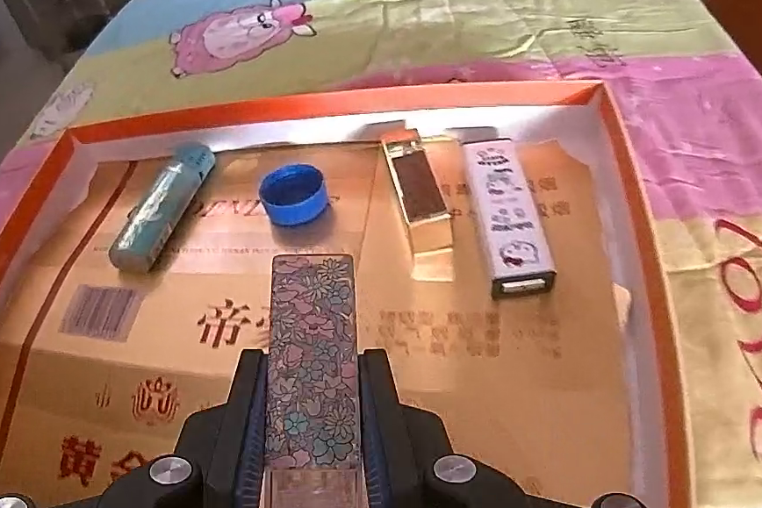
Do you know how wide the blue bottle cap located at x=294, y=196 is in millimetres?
30 mm
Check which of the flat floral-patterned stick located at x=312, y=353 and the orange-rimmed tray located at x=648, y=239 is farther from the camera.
The orange-rimmed tray
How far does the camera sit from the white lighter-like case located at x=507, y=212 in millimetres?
205 mm
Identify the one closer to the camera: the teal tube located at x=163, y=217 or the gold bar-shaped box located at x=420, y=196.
The gold bar-shaped box
